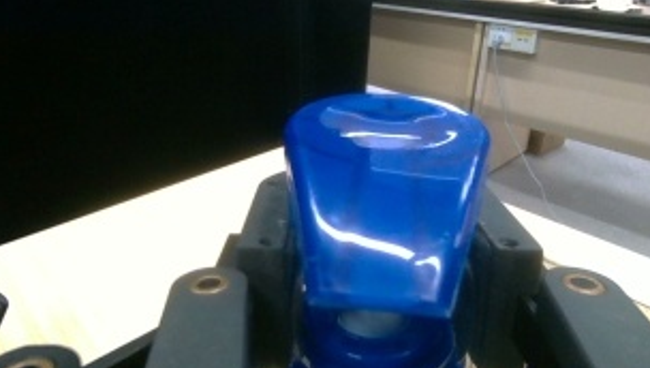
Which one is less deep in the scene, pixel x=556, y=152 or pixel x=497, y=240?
pixel x=497, y=240
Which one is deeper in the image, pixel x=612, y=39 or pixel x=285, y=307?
pixel x=612, y=39
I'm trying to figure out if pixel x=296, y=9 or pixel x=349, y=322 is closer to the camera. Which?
pixel x=349, y=322
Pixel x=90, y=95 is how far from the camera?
approx. 1.22 m
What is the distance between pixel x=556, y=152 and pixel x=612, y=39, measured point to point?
approx. 0.93 m
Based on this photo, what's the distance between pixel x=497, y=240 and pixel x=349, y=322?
approx. 0.03 m
